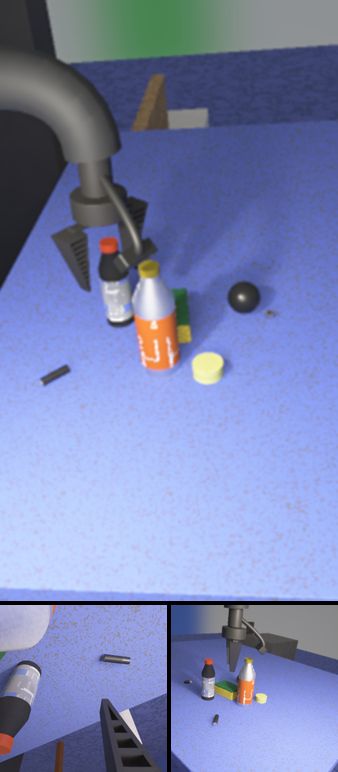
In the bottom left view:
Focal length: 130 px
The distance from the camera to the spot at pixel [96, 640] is 232mm.
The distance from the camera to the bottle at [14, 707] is 171mm.
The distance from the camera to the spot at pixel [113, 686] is 309mm.
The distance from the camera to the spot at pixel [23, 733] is 435mm.
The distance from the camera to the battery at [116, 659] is 245mm.
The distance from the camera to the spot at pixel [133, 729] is 511mm.
